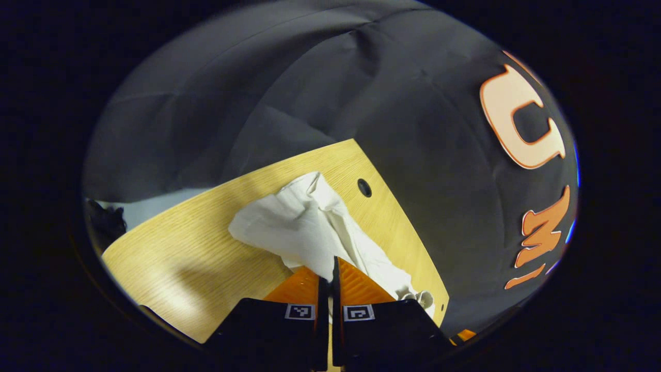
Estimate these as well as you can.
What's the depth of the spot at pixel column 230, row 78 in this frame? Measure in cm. That's 24.2 centimetres.
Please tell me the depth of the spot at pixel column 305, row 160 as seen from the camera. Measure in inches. 13.2 inches or so.
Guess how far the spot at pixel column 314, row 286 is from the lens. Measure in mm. Looks like 86 millimetres.
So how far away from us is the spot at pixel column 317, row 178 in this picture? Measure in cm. Close to 28.6 centimetres.
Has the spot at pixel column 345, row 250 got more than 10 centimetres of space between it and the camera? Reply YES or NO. YES.
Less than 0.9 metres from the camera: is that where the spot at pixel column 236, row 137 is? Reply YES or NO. YES.
